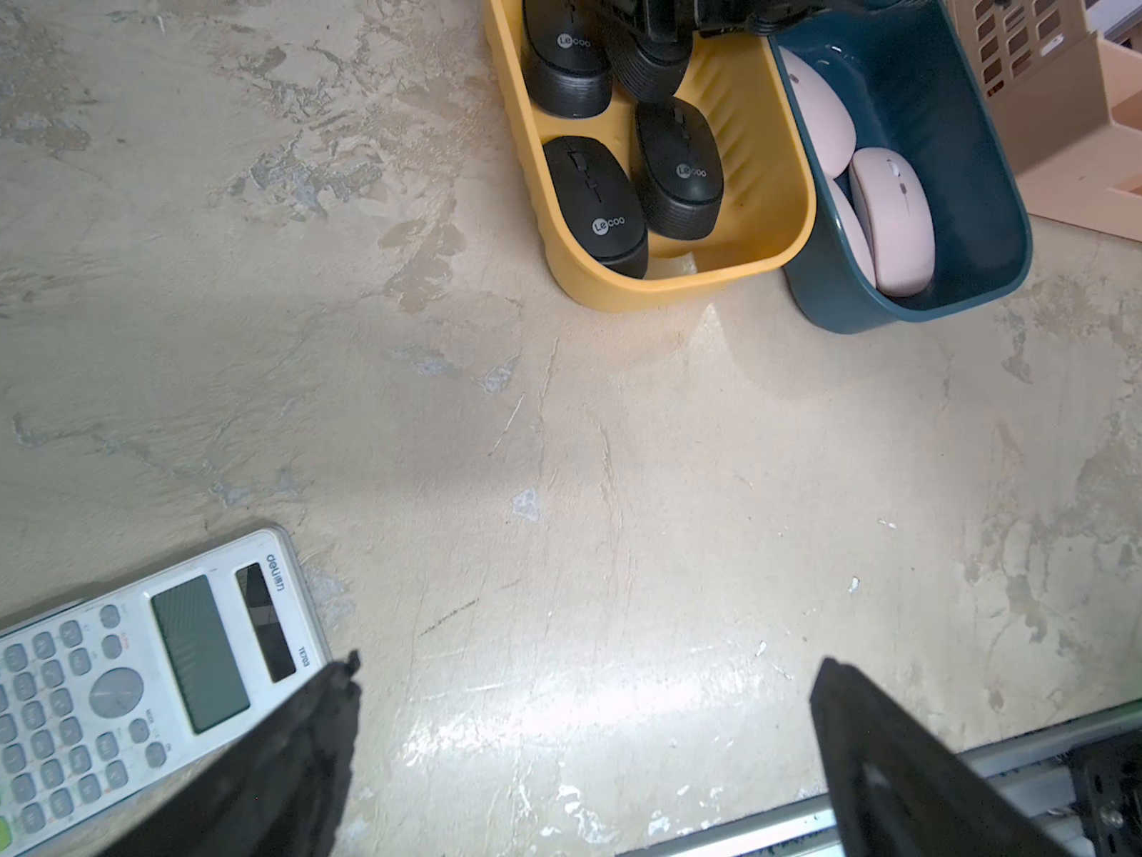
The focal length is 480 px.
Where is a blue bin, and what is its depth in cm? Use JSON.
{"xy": [971, 149], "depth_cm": 34.1}
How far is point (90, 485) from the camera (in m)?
0.22
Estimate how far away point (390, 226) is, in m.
0.28
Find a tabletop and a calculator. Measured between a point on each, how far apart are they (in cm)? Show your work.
Tabletop: at (599, 445), depth ~ 28.6 cm
Calculator: at (117, 669), depth ~ 20.0 cm
Difference across the image ~ 21.8 cm
Depth difference = 28.6 - 20.0 = 8.6 cm
Straight-line distance = sqrt(difference across the image**2 + depth difference**2) = sqrt(21.8**2 + 8.6**2) = 23.4 cm
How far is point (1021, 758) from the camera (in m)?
0.33
